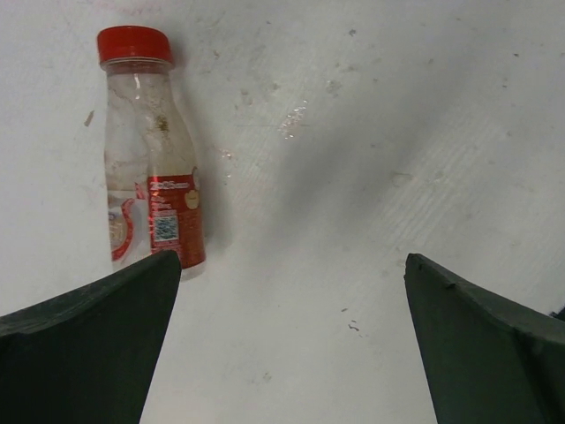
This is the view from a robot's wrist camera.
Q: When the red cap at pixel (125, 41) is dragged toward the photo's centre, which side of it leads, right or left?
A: Right
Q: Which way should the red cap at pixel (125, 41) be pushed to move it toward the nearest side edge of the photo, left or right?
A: Left
